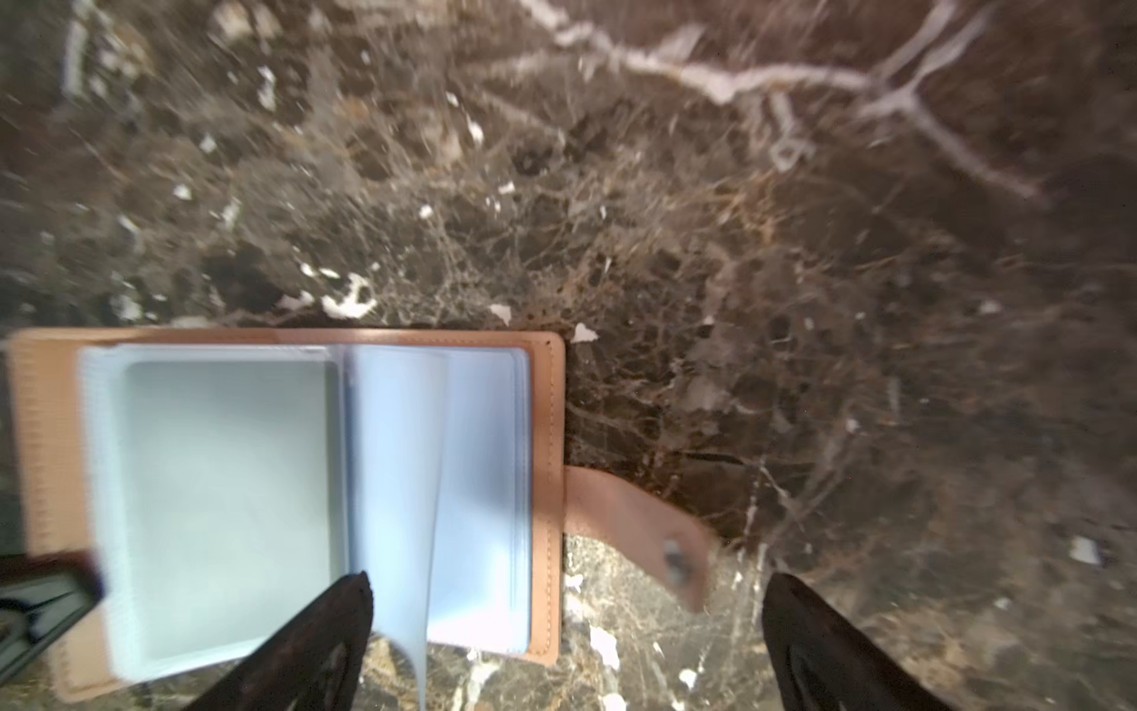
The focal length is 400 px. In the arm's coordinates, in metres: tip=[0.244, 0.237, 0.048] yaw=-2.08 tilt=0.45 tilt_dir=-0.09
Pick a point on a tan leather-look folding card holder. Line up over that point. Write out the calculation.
Tan leather-look folding card holder: pixel (548, 431)
Going straight down, the gripper lands at: (587, 524)
Gap right in the image ≈ -0.012 m
Gap up in the image ≈ 0.029 m
Image right, in the arm's axes = (cos(yaw), sin(yaw)) = (cos(-2.08), sin(-2.08)) = (-0.487, -0.873)
Image up, in the arm's axes = (-sin(yaw), cos(yaw)) = (0.873, -0.487)
Move = gap right × image right + gap up × image up = -0.012 × (-0.487, -0.873) + 0.029 × (0.873, -0.487) = (0.031, -0.004) m
Target = tip + move = (0.244, 0.237) + (0.031, -0.004) = (0.275, 0.233) m
Distance to move = √(0.031² + (-0.004)²) = 0.031 m
Lined up before the move (within 0.02 m)? 0.031 ≥ 0.02, so no
